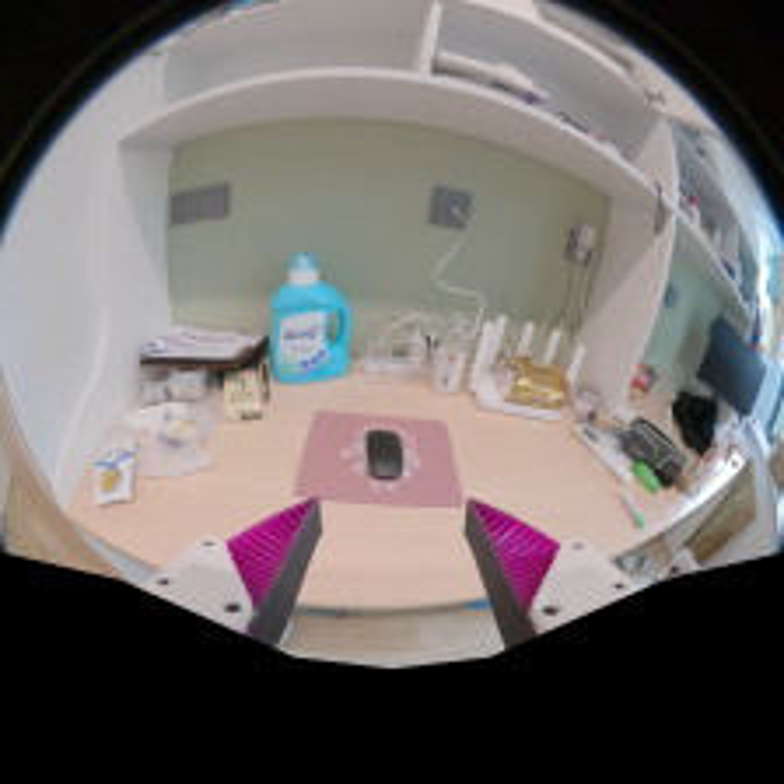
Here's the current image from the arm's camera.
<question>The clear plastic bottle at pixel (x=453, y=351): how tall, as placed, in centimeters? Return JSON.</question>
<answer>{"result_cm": 17.6}</answer>
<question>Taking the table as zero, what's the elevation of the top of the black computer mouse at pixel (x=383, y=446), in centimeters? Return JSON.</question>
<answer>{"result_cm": 1.6}</answer>
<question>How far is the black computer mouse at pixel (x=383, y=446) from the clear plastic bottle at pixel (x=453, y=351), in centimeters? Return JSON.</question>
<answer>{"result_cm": 26.0}</answer>
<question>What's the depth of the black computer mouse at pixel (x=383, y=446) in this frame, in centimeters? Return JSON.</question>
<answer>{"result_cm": 51.9}</answer>
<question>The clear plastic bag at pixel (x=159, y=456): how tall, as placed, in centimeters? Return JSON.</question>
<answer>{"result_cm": 4.8}</answer>
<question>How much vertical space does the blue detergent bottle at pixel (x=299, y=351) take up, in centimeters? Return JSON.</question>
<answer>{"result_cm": 26.0}</answer>
